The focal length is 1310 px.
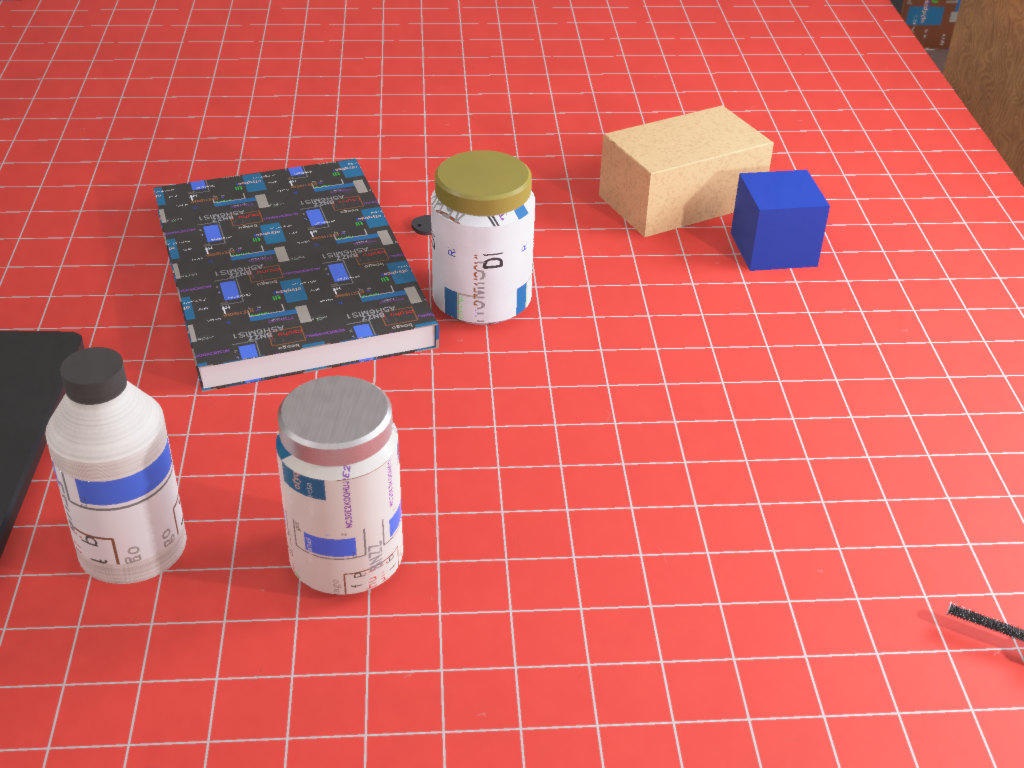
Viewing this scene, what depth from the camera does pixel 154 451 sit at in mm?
669

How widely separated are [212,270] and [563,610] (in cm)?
36.8

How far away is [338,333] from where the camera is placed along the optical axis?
850 mm

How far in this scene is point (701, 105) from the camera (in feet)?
3.789

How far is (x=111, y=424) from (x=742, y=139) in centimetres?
54.6

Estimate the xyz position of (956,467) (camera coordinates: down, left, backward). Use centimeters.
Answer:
(5.0, -26.8, -79.3)

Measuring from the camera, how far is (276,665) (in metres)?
0.665

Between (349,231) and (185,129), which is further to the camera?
(185,129)

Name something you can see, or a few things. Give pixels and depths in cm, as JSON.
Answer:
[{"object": "box", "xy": [680, 168], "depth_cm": 96.1}, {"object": "jar", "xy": [340, 484], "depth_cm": 64.6}]

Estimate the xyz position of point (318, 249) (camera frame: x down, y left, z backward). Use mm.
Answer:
(-95, 136, -926)

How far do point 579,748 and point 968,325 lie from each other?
17.72 inches

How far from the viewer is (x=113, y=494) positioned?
665mm

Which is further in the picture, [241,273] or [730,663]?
[241,273]

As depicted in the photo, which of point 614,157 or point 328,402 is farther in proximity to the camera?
point 614,157

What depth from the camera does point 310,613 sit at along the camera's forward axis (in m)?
0.693

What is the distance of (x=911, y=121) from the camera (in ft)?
3.740

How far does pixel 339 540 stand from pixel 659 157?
0.435 meters

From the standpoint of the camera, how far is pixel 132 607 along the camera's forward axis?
69.3 centimetres
